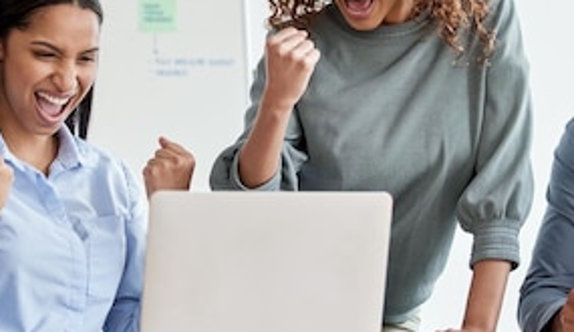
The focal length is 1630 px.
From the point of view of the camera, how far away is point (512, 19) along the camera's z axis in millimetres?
2574

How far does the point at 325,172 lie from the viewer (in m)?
2.54

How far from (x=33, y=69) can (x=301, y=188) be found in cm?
46

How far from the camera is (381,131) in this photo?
2.53m

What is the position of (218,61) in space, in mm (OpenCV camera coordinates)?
(-172, -263, 4102)

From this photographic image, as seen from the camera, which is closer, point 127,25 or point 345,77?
point 345,77

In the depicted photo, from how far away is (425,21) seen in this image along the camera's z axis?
2.57 metres

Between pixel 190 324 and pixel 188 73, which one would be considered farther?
pixel 188 73

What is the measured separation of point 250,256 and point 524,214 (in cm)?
61

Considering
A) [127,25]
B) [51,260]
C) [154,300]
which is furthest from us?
[127,25]

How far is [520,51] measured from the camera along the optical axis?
2.56 meters

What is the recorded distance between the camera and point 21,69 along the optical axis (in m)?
2.58

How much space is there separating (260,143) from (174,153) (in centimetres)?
20

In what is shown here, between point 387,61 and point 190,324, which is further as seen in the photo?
point 387,61

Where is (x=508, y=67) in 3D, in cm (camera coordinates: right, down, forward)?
(34, -15, 252)

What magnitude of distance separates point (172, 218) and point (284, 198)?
5.6 inches

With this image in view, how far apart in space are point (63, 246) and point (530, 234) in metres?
2.16

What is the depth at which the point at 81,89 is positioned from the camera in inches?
103

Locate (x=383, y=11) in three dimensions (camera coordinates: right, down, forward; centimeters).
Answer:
(15, -24, 256)

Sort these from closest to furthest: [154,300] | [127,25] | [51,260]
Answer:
[154,300]
[51,260]
[127,25]

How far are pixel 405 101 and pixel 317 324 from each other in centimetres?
60

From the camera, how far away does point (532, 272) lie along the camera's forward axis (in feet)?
8.97

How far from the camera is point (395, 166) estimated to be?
99.3 inches
